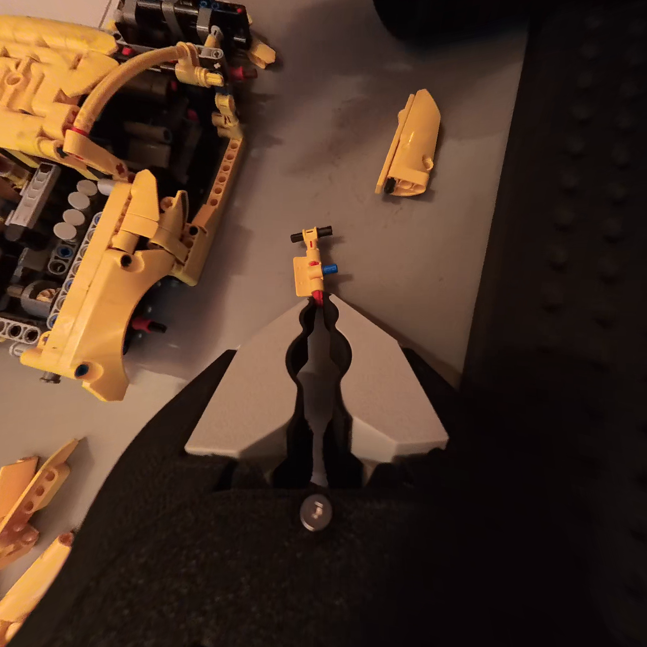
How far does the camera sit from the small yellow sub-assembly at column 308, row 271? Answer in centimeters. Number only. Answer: 14.8
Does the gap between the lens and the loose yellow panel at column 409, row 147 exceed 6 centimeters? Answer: Yep
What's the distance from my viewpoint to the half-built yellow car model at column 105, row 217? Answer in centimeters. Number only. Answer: 11.8
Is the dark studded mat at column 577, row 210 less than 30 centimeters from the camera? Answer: Yep
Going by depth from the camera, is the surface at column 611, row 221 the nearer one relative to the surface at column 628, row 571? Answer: Nope
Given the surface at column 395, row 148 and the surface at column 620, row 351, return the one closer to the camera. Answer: surface at column 620, row 351
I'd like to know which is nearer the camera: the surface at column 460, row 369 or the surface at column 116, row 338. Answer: surface at column 116, row 338
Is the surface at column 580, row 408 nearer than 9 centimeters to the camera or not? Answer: Nope
